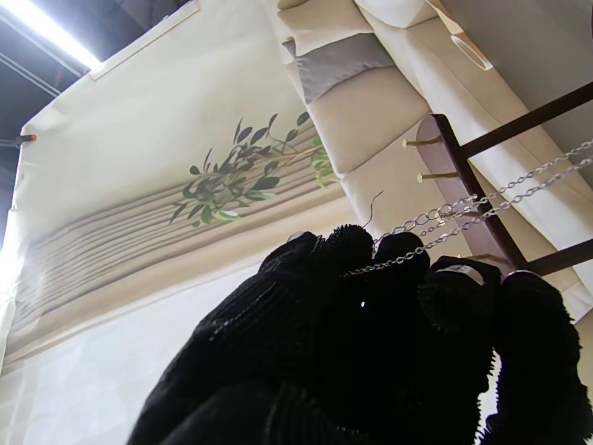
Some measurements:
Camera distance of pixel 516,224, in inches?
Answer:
That's 18 inches.
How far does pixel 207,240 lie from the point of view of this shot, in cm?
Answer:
It's 64 centimetres away.
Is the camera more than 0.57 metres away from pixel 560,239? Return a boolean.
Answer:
false
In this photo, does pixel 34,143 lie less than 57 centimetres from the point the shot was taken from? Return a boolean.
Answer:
false
